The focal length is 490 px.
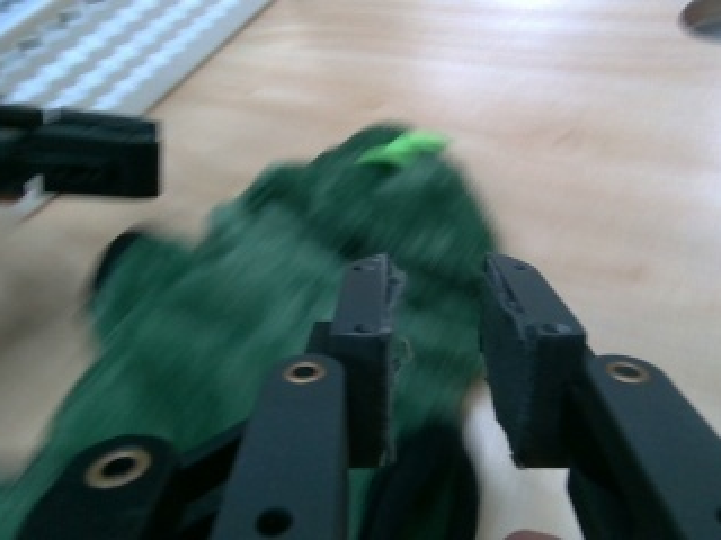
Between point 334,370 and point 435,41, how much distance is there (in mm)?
266

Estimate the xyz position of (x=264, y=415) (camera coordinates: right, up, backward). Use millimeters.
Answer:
(-12, -19, -64)

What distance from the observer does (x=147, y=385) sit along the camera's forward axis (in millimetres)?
167

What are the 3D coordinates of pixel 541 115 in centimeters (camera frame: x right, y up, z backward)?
(8.4, 7.1, -22.0)

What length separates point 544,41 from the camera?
0.253 meters

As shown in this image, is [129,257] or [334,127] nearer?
[129,257]

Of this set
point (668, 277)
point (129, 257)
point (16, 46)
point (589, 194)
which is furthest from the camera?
point (16, 46)

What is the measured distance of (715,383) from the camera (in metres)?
0.131

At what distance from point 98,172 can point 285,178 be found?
2.71 inches

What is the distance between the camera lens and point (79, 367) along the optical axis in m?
0.220

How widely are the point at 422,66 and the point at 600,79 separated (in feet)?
0.320

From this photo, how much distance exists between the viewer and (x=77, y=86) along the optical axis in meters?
0.308

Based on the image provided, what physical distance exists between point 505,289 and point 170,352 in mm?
124

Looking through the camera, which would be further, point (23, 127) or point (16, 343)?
point (16, 343)

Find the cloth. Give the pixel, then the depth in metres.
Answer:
(260, 280), 0.177 metres

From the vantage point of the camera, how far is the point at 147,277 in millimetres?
198

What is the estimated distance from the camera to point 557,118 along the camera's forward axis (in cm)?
21.6

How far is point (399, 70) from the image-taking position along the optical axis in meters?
0.280
